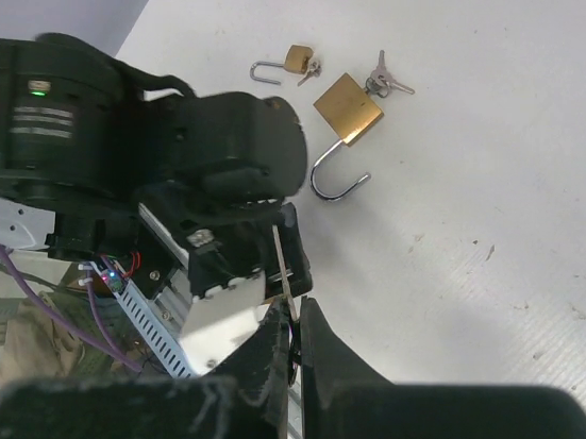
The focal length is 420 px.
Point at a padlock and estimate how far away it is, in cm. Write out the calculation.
Pixel: (347, 108)
Edges: (330, 124), (365, 93)
Apparent span = sqrt((365 - 330)^2 + (124 - 93)^2) = 47 px
True span ≈ 4.8 cm
Distance from the camera = focal length * true span / apparent span = 420 * 4.8 / 47 = 42.9 cm
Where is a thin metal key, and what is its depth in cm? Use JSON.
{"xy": [380, 74], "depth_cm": 44.1}
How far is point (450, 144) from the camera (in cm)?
40.9
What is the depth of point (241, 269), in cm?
29.7
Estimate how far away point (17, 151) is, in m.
0.184
